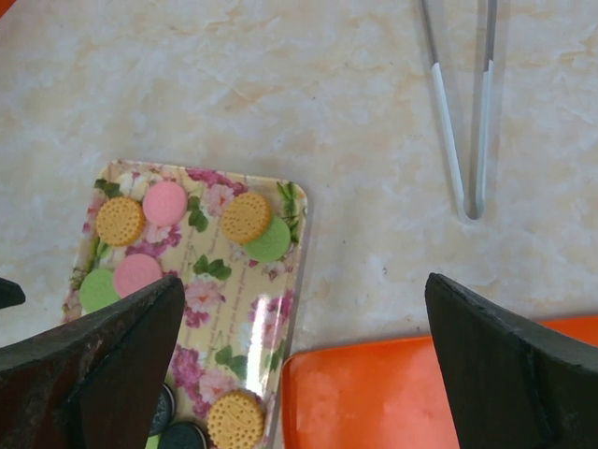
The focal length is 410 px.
Q1. Scanning sideways across the image, starting from which edge, left or right, would the pink cookie at pixel (164, 203) turn up sooner?
A1. left

Q2. Is the claim 'the orange cookie at pixel (121, 215) is not on the right side of the photo' correct?
A2. yes

Q3. If the pink cookie at pixel (164, 203) were slid straight up to the top edge of the photo, would it still be in the left half?
A3. yes

